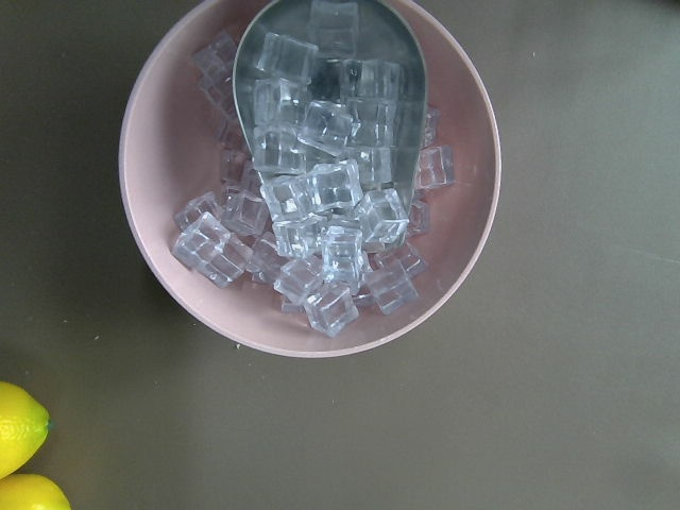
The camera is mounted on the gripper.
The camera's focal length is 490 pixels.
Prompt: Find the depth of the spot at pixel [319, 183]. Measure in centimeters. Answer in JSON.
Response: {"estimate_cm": 26.6}

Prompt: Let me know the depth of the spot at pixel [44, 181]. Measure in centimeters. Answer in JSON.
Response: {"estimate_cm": 33.0}

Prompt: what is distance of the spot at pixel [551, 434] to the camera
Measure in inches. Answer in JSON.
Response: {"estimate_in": 15.9}

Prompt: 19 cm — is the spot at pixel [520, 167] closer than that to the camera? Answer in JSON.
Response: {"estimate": false}

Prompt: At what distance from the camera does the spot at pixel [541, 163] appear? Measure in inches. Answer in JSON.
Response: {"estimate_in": 14.6}

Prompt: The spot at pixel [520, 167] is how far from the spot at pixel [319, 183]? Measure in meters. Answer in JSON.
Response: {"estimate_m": 0.181}

